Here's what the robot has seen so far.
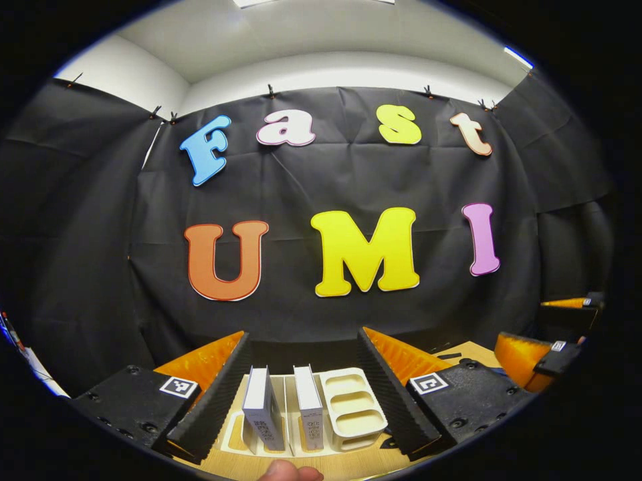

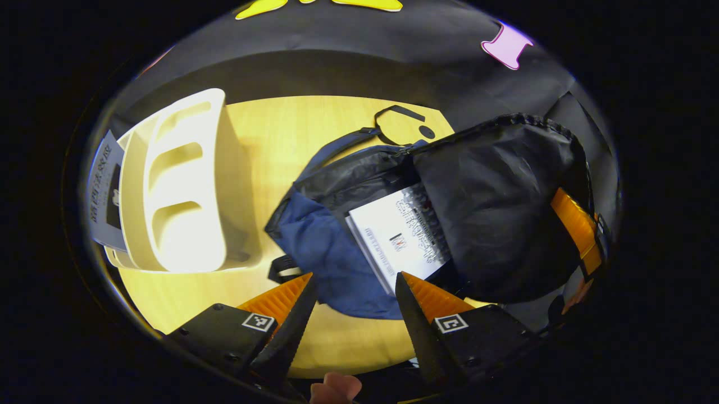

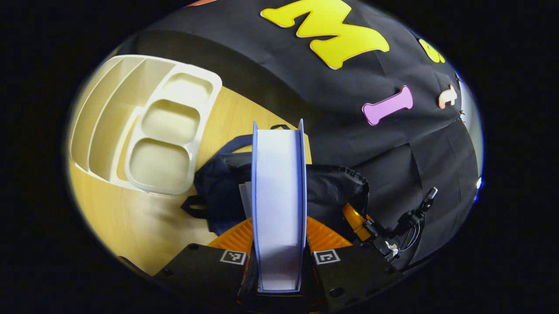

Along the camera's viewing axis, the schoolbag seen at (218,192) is 28 centimeters out.
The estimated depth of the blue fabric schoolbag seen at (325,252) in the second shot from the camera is 24 centimeters.
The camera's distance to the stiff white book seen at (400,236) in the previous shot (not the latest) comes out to 26 centimeters.
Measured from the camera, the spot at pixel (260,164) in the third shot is 10 centimeters away.
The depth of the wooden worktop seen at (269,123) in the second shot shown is 32 centimeters.
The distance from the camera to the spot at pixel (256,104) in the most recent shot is 52 centimeters.
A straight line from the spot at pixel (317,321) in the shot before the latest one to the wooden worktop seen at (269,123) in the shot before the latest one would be 45 centimeters long.
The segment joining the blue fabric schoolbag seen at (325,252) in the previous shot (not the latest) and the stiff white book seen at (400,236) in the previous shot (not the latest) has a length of 11 centimeters.
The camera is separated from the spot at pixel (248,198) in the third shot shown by 31 centimeters.
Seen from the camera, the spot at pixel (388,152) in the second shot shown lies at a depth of 27 centimeters.
